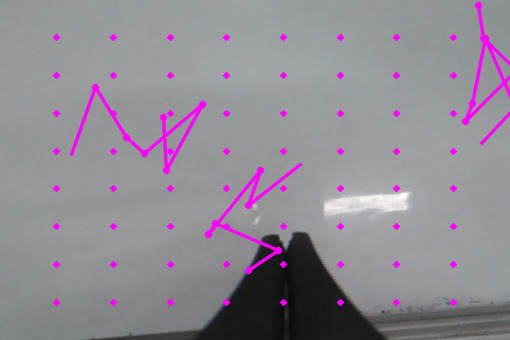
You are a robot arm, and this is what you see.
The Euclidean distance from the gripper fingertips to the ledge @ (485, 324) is 0.080 m.
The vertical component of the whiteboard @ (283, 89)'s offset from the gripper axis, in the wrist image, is 0.035 m up.
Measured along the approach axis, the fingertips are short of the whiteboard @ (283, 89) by 0.050 m.
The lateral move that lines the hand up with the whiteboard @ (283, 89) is 0.001 m left.
